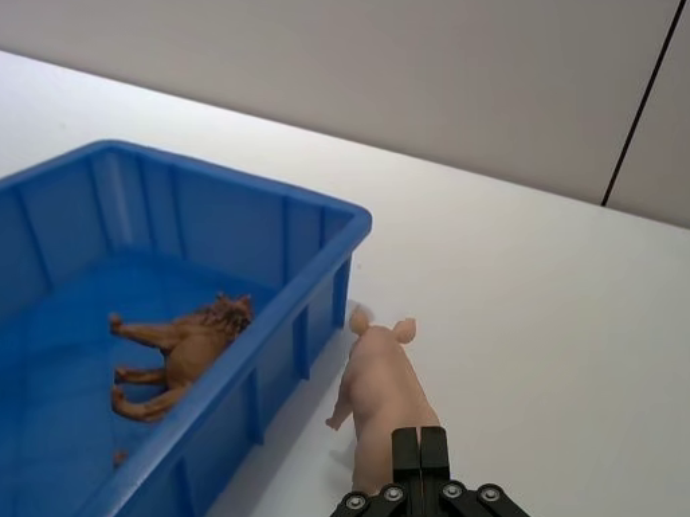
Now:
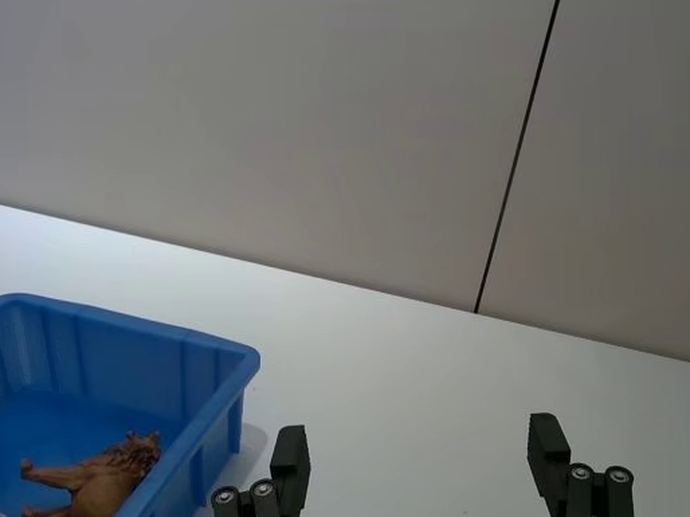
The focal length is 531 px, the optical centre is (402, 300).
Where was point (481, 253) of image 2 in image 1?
[622, 134]
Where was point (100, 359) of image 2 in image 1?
[197, 217]
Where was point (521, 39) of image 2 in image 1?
out of view
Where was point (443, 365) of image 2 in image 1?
[571, 259]
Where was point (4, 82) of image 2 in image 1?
out of view
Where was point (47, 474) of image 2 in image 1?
[138, 331]
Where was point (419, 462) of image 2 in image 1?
[547, 358]
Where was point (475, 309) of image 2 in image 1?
[604, 201]
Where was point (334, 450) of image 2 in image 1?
[449, 337]
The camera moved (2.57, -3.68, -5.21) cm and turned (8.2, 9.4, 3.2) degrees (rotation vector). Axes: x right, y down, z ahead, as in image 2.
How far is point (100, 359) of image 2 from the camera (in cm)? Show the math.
Match in image 1: (197, 217)
Lens distortion: small
With the camera's turn undone = (197, 217) rotated by (-8.2, -9.4, -3.2) degrees = (89, 305)
Parallax in y = 305 - 359 = -54 px
Pixels from centre = 305 - 300 = 5 px
Depth = (focal length · move down - pixels from centre · move ahead) / parallax = (531 · (-3.68) - 5 · (-5.21)) / (-54) = (-1954.08 - (-26.05)) / (-54) = -1928.03 / (-54) = 35.7 cm
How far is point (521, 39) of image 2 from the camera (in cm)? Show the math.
Match in image 1: out of view, so can't triangulate
Depth ≈ 47.7 cm
